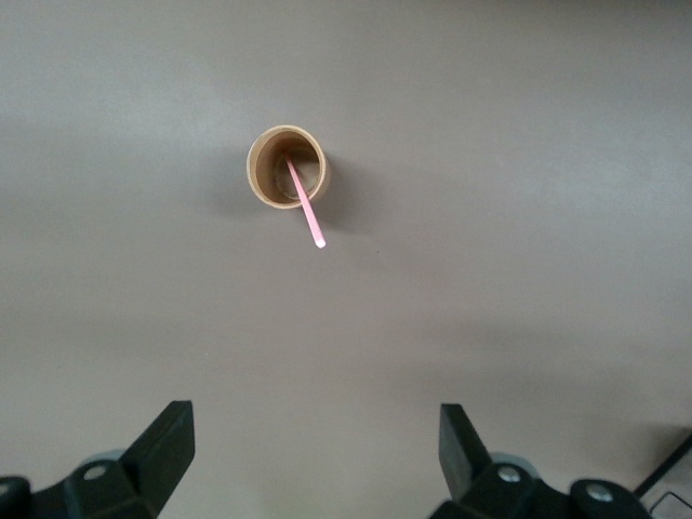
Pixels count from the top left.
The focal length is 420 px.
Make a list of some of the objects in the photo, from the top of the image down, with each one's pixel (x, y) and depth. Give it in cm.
brown paper cup: [268, 175]; 49.3 cm
pink plastic stick: [314, 226]; 36.7 cm

